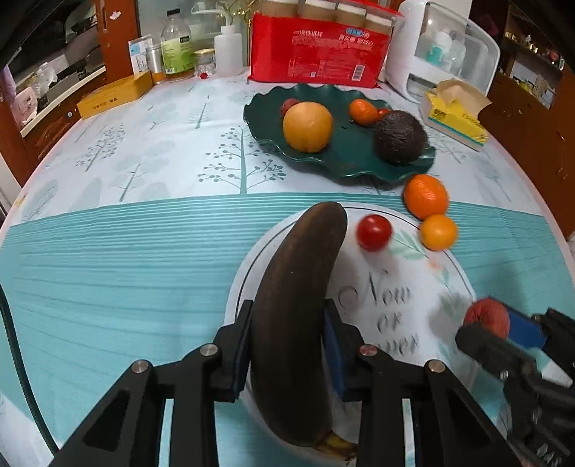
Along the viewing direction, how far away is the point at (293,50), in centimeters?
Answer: 32.7 cm.
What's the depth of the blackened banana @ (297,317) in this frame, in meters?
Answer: 0.096 m.
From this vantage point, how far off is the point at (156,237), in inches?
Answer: 6.5 in.
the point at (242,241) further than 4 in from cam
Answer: Yes.
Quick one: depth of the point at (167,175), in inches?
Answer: 8.2 in.
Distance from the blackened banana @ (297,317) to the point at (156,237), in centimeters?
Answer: 13.4 cm.
